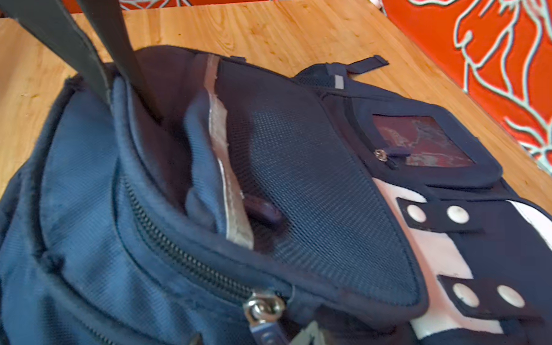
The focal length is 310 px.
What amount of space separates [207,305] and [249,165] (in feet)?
0.217

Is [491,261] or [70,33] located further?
[491,261]

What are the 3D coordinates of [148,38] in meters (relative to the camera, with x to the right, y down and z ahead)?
(-0.216, -0.210, 0.505)

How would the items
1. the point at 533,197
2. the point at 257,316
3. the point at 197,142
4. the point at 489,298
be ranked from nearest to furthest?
1. the point at 257,316
2. the point at 197,142
3. the point at 489,298
4. the point at 533,197

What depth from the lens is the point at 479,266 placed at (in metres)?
0.215

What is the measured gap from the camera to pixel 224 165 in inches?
4.65

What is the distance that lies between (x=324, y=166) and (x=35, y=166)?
133 mm

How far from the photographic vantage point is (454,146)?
0.324m

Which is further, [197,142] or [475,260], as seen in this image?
[475,260]

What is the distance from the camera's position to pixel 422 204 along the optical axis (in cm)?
24.7

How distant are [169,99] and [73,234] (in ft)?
0.235

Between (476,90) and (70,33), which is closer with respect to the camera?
(70,33)

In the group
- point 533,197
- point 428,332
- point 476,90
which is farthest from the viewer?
point 476,90

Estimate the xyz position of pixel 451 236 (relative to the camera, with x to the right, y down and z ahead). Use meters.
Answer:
(0.124, 0.043, 0.228)

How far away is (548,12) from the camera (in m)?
0.414

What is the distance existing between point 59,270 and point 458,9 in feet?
2.078

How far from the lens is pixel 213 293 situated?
0.099 meters

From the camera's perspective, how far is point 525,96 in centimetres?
45.5

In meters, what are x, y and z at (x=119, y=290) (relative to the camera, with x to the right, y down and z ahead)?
(-0.052, 0.036, 0.099)

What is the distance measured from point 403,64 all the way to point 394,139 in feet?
0.885

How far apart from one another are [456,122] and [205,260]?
13.88 inches

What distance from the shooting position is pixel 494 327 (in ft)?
0.581

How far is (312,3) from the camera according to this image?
2.128ft
